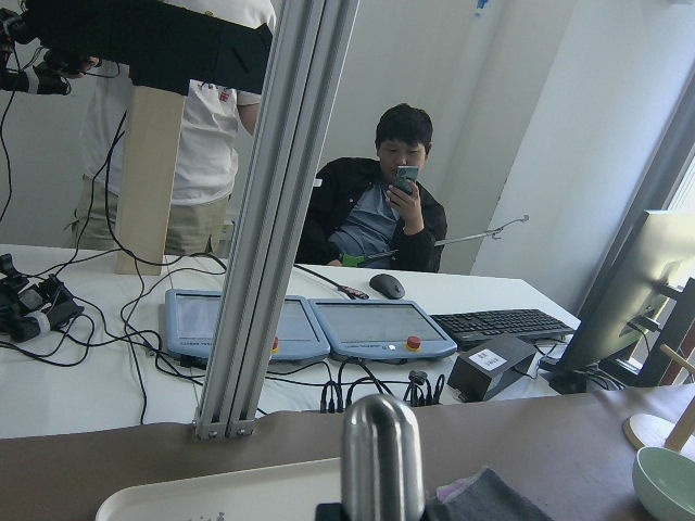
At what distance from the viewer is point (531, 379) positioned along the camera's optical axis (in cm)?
113.4

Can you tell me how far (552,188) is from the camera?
2419 millimetres

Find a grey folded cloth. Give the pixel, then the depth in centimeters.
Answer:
(491, 503), 59.9 centimeters

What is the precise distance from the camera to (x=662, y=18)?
2.256m

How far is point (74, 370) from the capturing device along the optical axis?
2.576 ft

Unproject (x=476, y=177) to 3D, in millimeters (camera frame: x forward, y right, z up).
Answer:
(2415, 612, 411)

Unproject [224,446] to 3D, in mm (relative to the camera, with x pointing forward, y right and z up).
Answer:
(577, -141, -209)

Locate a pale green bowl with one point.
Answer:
(665, 482)

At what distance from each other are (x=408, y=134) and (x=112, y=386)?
51.32 inches

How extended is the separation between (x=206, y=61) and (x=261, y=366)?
0.665 metres

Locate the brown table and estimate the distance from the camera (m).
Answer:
(121,468), 0.518 m

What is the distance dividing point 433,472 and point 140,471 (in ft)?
1.127

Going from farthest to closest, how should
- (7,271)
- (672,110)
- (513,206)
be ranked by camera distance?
(672,110) > (513,206) > (7,271)

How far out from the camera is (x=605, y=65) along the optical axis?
7.316ft

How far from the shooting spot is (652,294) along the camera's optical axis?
1020 millimetres

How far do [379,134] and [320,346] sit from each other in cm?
108.1

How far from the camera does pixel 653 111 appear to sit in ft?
8.167

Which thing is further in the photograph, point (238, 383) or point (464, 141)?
point (464, 141)

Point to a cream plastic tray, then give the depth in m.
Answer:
[218,503], 0.511 m

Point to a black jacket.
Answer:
(339, 195)

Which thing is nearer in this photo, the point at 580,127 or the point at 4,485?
the point at 4,485

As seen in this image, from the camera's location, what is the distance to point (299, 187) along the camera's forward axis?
493mm
